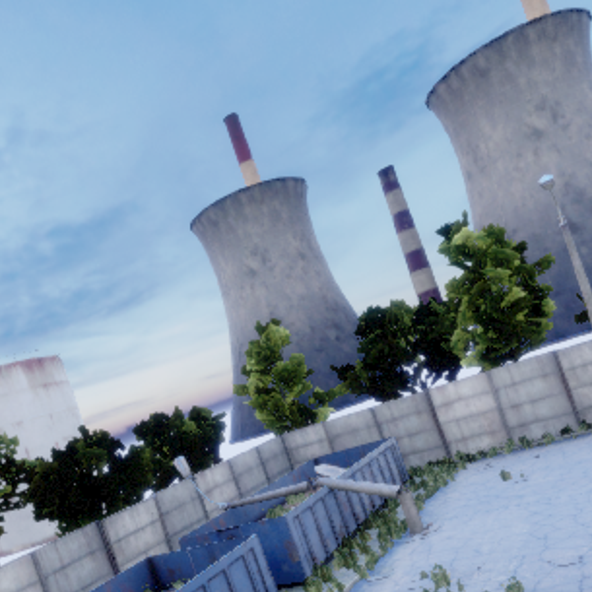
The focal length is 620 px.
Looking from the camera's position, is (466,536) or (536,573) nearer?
(536,573)

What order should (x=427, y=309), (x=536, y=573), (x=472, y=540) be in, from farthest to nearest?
1. (x=427, y=309)
2. (x=472, y=540)
3. (x=536, y=573)

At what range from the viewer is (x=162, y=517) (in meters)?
23.2

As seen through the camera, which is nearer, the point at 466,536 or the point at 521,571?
the point at 521,571

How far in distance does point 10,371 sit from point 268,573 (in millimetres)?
47610

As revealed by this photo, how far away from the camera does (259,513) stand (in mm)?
24541

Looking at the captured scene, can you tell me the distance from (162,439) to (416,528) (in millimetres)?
15692

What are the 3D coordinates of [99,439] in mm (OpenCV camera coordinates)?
(-8189, 6033, 24455)

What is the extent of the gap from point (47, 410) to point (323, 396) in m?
33.6

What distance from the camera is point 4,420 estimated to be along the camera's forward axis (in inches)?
2148

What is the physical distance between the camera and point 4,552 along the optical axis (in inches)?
2078

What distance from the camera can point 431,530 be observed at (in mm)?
19654

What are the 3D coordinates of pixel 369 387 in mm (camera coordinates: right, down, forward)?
(4196, 5668, 36867)

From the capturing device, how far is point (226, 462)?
28.7m

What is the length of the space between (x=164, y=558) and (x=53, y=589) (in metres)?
3.82

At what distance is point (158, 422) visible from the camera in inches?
1244

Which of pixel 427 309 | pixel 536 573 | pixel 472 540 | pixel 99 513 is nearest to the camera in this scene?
pixel 536 573

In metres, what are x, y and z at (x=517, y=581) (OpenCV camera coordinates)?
(4.77, 6.24, 13.08)

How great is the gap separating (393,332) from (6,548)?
42.0m

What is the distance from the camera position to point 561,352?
28404 millimetres

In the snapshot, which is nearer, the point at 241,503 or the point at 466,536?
the point at 466,536

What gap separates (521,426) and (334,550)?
41.8 ft

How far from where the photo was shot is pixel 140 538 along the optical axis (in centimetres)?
2182
